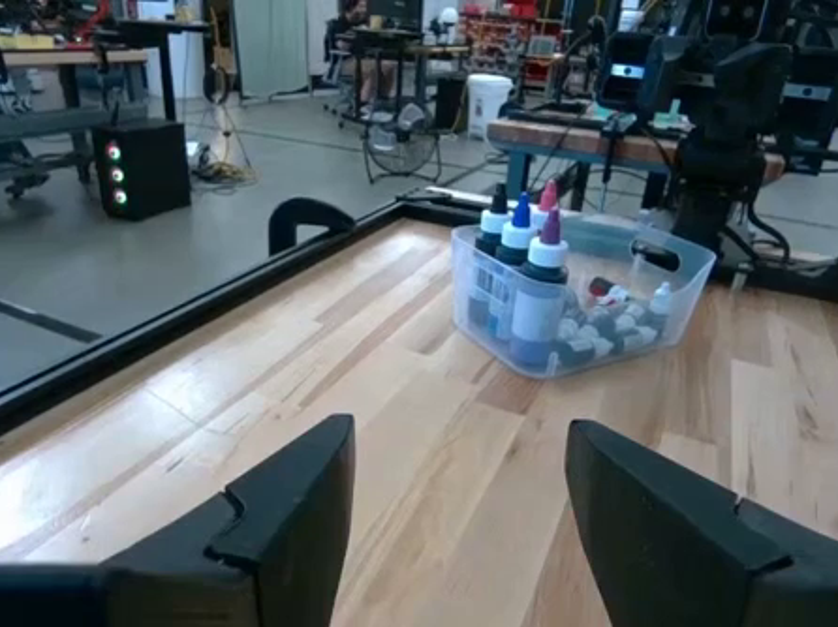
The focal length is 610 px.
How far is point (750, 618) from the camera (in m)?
0.057
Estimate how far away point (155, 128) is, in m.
3.080
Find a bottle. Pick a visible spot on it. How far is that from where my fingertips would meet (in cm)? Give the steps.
Where the fingertips would meet: pixel (473, 449), depth ≈ 11.0 cm
Bottle: pixel (540, 297), depth ≈ 44.4 cm
Ahead = object depth − fingertip depth = 44.4 − 11.0 = 33.4 cm
Right of the fingertips ≈ 7.9 cm
Down from the fingertips ≈ -5.2 cm
Distance = √(ahead² + right² + down²) = √(33.4² + 7.9² + (-5.2)²) = 34.7 cm
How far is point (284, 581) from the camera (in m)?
0.069
